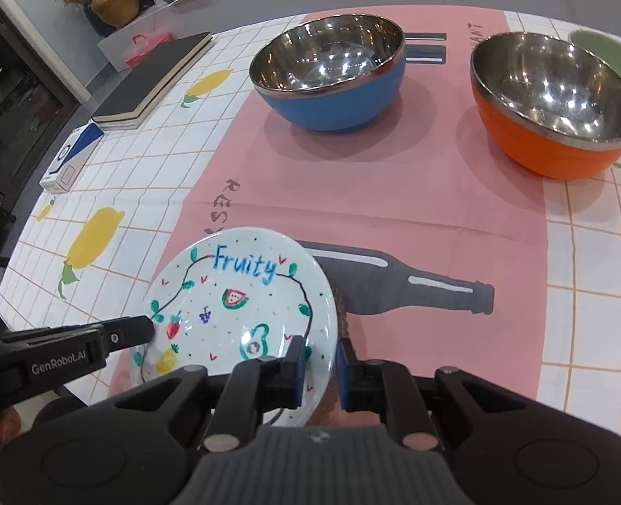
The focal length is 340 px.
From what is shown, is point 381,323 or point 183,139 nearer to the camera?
point 381,323

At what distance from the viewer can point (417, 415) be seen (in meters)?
0.064

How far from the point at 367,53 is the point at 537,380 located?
28.4 cm

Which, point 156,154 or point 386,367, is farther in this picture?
point 156,154

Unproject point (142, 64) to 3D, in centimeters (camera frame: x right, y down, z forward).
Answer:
(-31.2, -34.9, 50.0)

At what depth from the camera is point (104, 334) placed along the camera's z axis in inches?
6.18

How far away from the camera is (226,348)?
0.603ft

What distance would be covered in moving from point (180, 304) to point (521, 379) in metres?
0.212

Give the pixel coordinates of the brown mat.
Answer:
(339, 313)

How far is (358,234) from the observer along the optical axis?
0.766ft

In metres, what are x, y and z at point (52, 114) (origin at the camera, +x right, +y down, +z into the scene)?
(-1.980, -1.074, 1.865)

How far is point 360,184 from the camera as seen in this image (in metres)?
0.252

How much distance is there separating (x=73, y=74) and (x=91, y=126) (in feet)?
7.245

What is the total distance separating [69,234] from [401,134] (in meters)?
0.413

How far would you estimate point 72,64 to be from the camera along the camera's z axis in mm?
1727

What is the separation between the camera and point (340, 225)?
9.50 inches

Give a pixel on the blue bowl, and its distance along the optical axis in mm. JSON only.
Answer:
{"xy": [332, 73], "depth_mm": 277}

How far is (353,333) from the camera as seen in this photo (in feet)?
0.662

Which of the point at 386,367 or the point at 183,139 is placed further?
the point at 183,139
